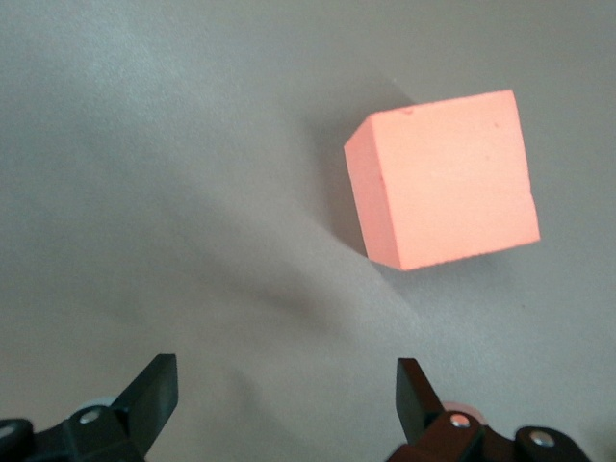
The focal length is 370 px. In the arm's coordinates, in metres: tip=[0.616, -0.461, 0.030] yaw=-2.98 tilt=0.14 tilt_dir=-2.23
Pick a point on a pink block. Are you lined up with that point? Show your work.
Pink block: pixel (439, 168)
Going straight down, the gripper lands at: (285, 352)
Gap right in the image ≈ 0.060 m
Gap up in the image ≈ 0.087 m
Image right, in the arm's axes = (cos(yaw), sin(yaw)) = (cos(-2.98), sin(-2.98)) = (-0.987, -0.161)
Image up, in the arm's axes = (-sin(yaw), cos(yaw)) = (0.161, -0.987)
Move = gap right × image right + gap up × image up = 0.060 × (-0.987, -0.161) + 0.087 × (0.161, -0.987) = (-0.045, -0.096) m
New position = tip + move = (0.616, -0.461) + (-0.045, -0.096) = (0.571, -0.557) m
Distance to move = √((-0.045)² + (-0.096)²) = 0.106 m
Lined up (within 0.02 m)? 0.106 ≥ 0.02, so no
